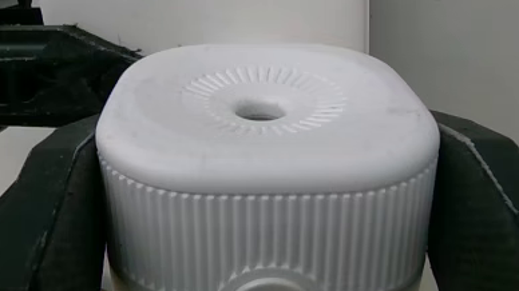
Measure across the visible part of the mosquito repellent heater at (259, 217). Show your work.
Actual size ≈ 4.9 cm
Opposite edges: (108, 220), (430, 214)
Size in pixels = sqrt((430 - 108)^2 + (220 - 214)^2) = 322 px
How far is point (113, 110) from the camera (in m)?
0.086
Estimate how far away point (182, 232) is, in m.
0.073
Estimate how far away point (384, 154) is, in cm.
7.2
